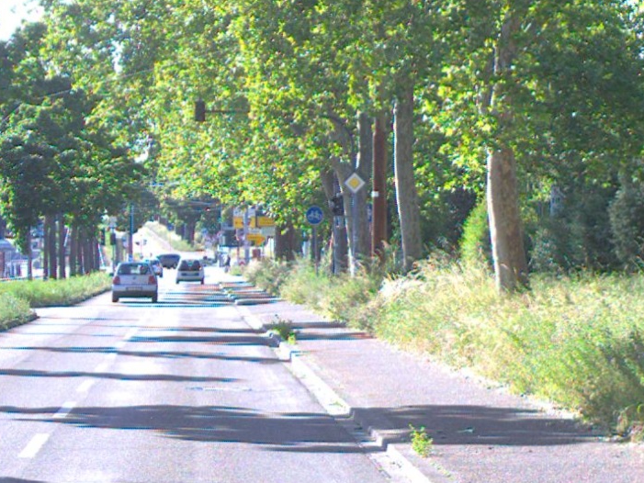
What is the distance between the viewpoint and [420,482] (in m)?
20.6

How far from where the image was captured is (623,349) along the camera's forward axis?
88.2 feet

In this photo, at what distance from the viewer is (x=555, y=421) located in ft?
83.6

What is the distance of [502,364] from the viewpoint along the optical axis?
34.7m

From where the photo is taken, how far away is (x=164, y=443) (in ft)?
80.1

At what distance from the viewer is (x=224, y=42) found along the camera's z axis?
79804 millimetres
